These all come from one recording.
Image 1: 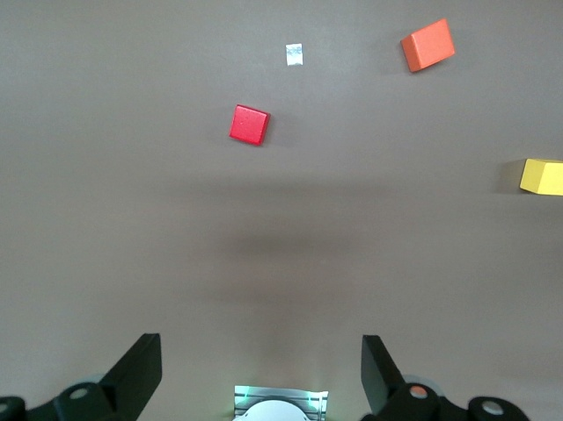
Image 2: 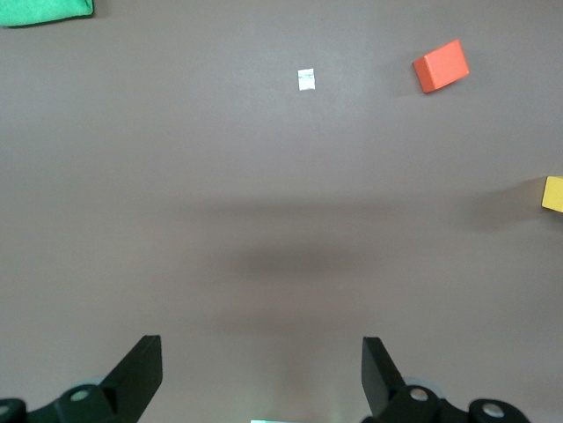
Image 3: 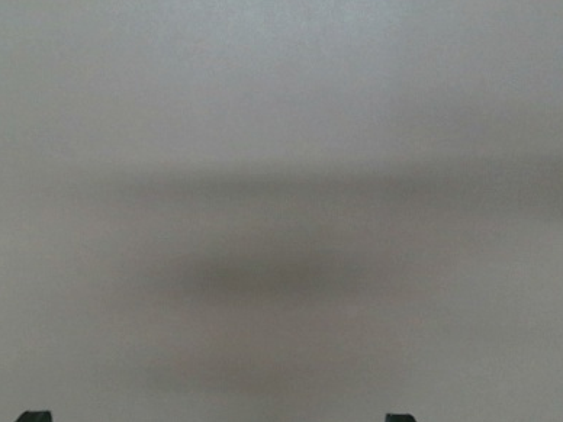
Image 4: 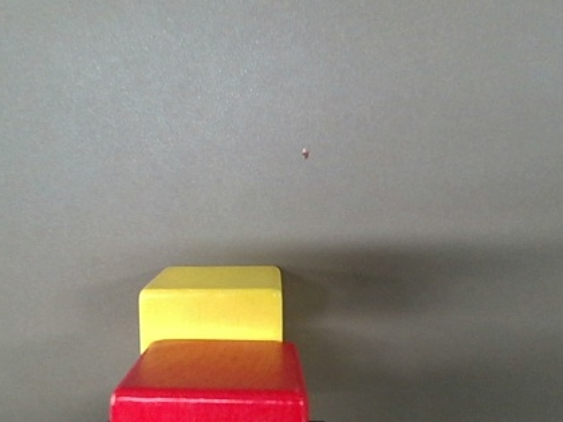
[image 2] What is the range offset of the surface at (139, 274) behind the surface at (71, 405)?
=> 521 millimetres
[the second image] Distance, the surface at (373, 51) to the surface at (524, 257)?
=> 425 millimetres
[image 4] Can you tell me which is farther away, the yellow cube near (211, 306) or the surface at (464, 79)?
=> The surface at (464, 79)
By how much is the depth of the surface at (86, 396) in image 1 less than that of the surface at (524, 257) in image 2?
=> 472 millimetres
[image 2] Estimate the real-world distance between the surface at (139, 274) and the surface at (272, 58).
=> 435 millimetres
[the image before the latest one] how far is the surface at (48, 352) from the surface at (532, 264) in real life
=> 530 millimetres
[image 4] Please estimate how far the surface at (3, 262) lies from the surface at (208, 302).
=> 110 millimetres
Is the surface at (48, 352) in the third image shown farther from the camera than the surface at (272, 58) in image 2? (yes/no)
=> Yes
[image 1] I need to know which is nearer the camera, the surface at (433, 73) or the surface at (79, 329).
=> The surface at (433, 73)
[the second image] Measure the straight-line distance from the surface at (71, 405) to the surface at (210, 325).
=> 569 millimetres
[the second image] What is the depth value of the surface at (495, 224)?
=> 561 millimetres
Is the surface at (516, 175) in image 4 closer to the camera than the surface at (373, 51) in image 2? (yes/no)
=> Yes
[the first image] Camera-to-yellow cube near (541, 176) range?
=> 514 millimetres
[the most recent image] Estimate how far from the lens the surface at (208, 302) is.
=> 164 millimetres
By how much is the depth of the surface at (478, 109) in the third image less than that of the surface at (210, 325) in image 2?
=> 104 millimetres
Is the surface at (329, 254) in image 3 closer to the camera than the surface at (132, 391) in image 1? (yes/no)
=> No
